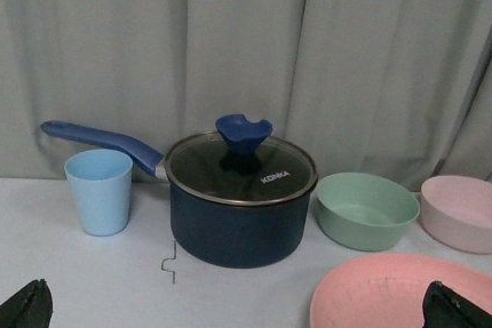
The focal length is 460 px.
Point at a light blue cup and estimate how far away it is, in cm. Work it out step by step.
Position in the image: (96, 207)
Opposite edges: (98, 150), (98, 236)
Size in the image = 236 - 150 = 86 px
True size ≈ 10.2 cm
Depth = focal length · true size / size in the image = 460 · 10.2 / 86 = 54.6 cm
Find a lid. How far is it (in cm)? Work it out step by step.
Position in the image: (274, 175)
Opposite edges: (164, 163), (317, 176)
Size in the image = √((317 - 164)² + (176 - 163)²) = 154 px
True size ≈ 16.8 cm
Depth = focal length · true size / size in the image = 460 · 16.8 / 154 = 50.2 cm
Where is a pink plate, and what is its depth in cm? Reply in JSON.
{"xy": [365, 318], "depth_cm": 42.7}
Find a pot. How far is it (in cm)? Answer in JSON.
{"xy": [225, 167], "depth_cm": 50.0}
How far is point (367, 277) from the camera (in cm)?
45.9
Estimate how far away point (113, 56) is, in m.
0.529
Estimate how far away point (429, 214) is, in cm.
54.6
